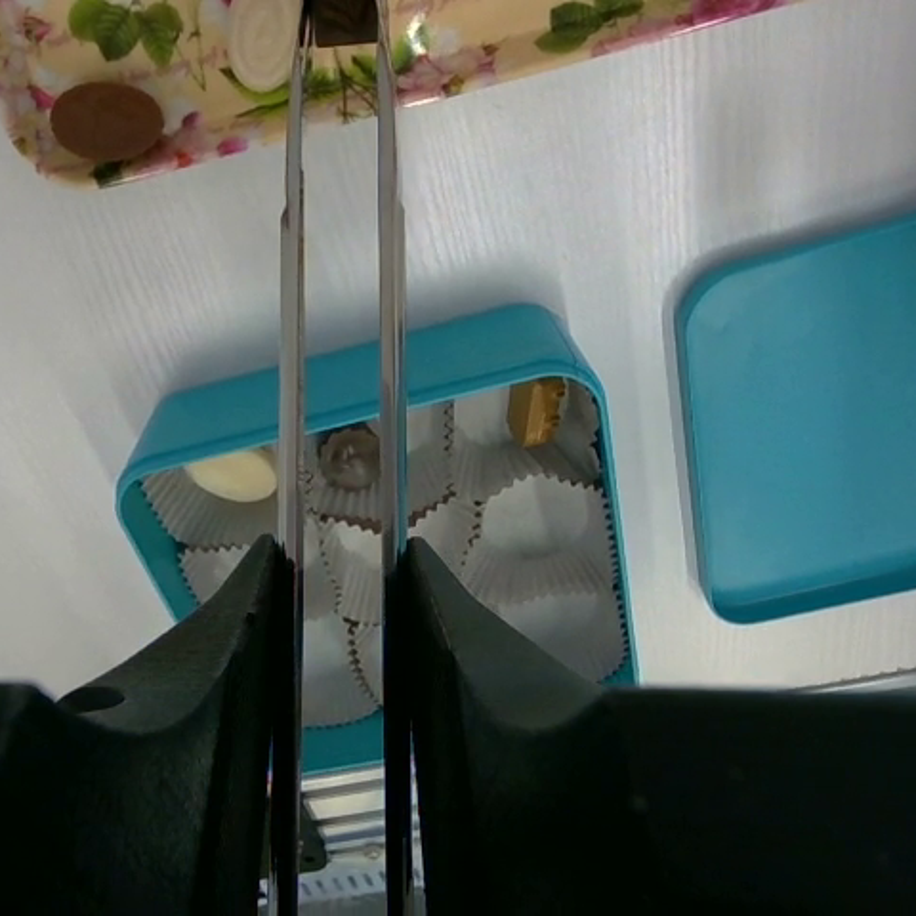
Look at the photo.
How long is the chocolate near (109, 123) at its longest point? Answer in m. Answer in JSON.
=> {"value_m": 0.037}
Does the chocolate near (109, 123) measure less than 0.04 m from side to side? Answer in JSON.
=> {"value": true}
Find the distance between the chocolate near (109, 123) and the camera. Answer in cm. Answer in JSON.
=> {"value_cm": 24.4}
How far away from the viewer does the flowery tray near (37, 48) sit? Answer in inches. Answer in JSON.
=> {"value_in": 9.8}
